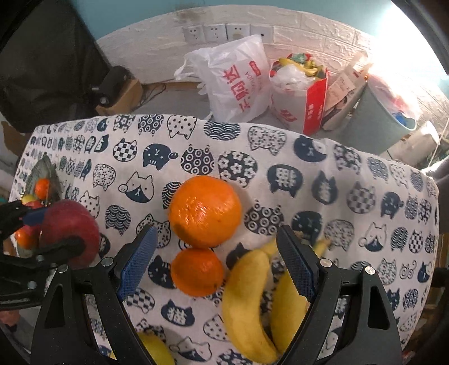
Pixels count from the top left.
required jaw opening for the big round orange at pixel (204, 209): 6 cm
farther one between the big round orange at pixel (204, 209) and the white bag at pixel (233, 70): the white bag
